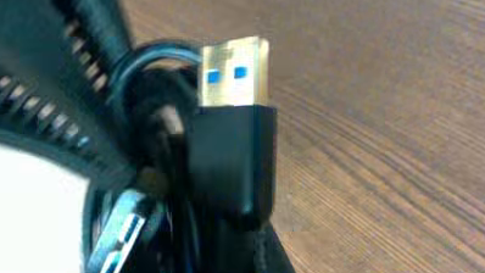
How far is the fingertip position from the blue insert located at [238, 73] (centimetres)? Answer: Looks like 4.1 centimetres.
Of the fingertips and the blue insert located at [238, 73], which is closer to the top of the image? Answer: The blue insert located at [238, 73] is closer to the top edge than the fingertips.
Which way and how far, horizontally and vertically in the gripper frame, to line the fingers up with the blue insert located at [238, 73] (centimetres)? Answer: It's 0.6 centimetres to the right and 3.8 centimetres up in the gripper's frame.
